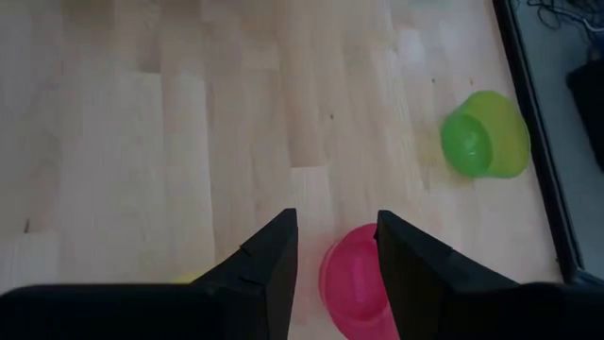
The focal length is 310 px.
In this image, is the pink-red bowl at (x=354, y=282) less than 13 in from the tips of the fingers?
Yes
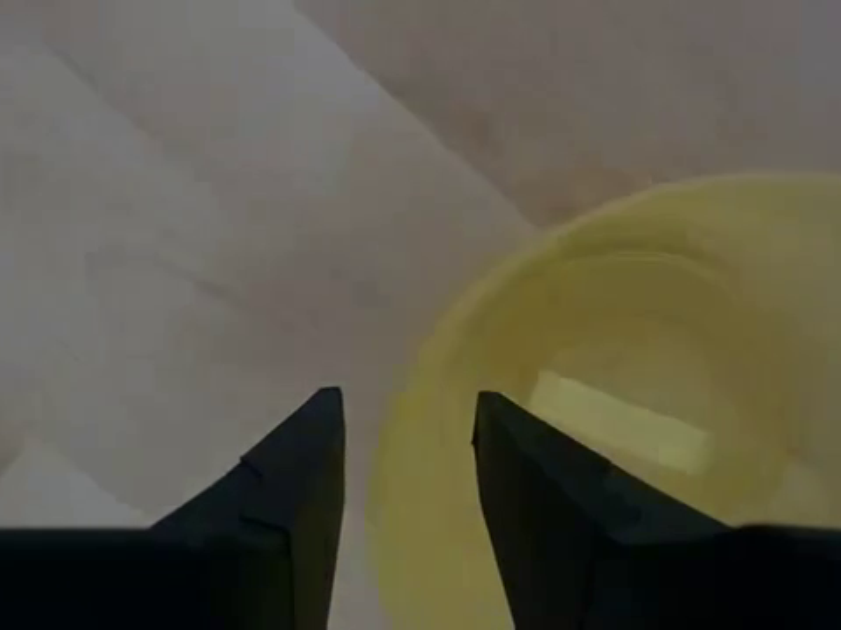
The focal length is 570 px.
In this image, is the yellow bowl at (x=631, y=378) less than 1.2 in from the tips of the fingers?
No
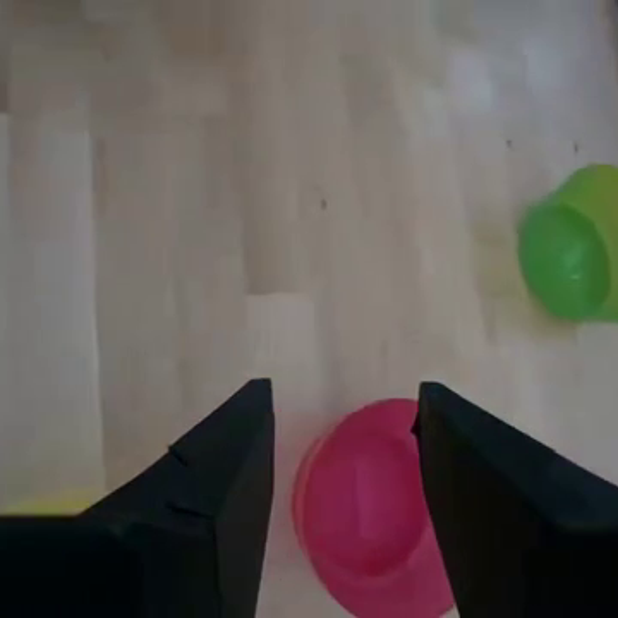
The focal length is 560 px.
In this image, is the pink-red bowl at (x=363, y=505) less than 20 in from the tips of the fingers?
Yes
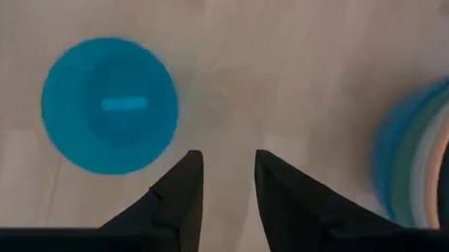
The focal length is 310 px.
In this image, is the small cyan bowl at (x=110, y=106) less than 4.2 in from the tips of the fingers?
No
